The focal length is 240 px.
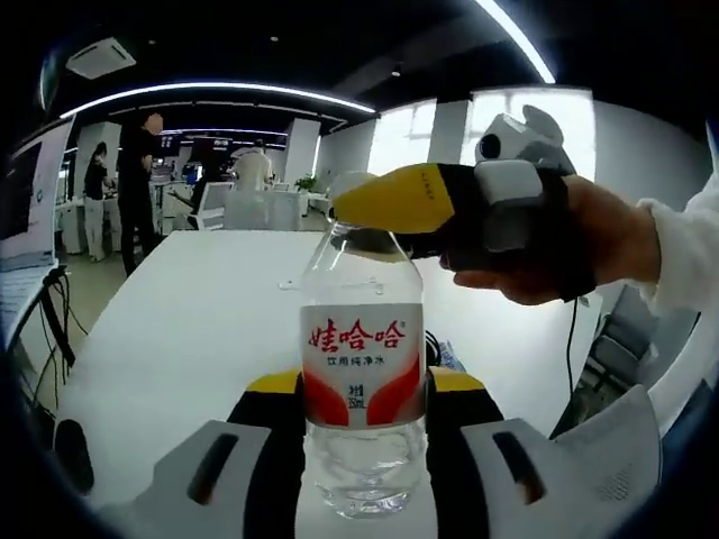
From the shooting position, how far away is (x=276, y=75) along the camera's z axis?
9.314ft

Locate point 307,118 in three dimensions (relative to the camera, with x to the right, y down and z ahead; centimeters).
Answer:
(-154.7, -389.0, 520.4)

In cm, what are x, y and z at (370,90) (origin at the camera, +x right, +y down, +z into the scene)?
(7.0, -320.1, 343.4)

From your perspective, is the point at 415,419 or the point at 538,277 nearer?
the point at 415,419

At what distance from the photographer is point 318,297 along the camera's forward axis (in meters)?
0.093

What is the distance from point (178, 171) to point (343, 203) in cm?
403.7

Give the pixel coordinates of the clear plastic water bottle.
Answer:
(362, 381)

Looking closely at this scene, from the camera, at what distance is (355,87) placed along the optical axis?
334.9 cm

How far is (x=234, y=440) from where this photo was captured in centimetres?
4.8

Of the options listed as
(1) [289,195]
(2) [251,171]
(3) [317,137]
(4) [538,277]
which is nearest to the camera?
(4) [538,277]

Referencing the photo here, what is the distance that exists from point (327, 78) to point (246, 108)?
245.8 centimetres

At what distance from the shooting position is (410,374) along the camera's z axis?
0.291 feet

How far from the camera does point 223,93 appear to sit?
320.8cm

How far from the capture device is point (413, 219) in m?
0.094

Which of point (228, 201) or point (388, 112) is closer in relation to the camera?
point (228, 201)

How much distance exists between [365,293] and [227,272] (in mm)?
601

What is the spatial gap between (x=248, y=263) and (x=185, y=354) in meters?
0.410

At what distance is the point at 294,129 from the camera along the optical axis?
5149mm
